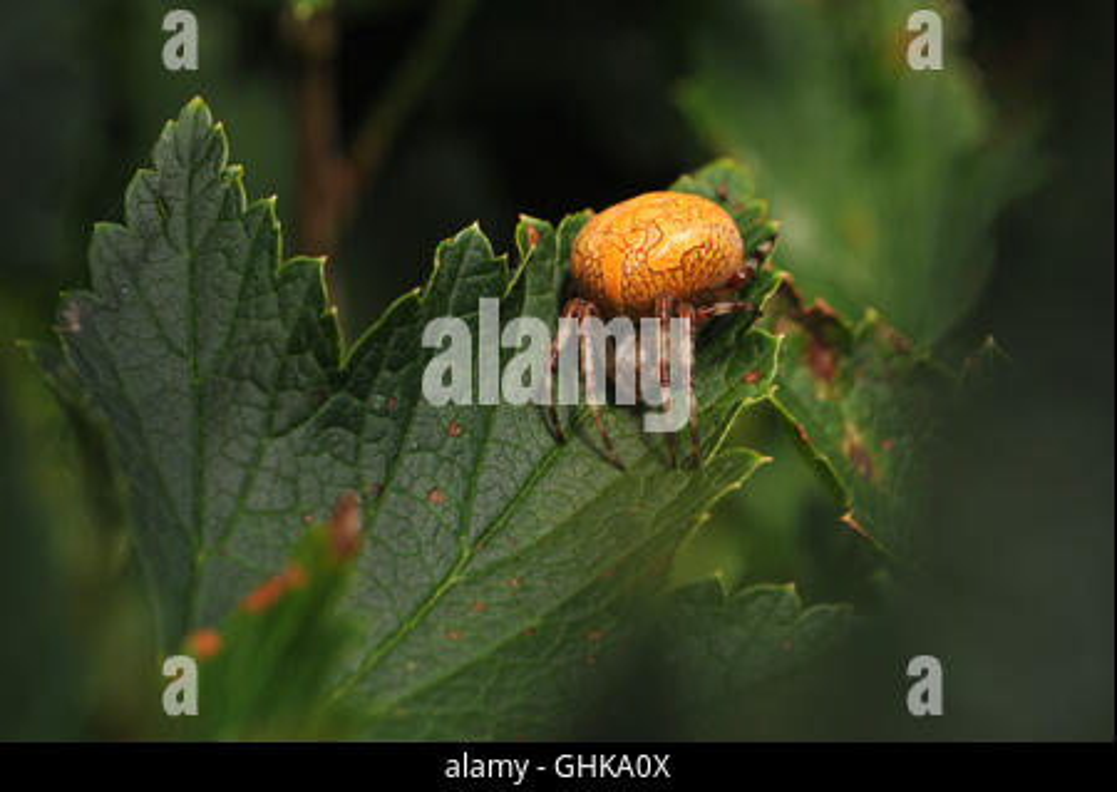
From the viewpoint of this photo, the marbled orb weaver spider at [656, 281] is 11.4cm away.
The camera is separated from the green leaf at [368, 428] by 9.7cm.
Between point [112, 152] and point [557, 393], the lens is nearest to point [557, 393].
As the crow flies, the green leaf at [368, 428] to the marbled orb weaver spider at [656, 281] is 2.7cm.
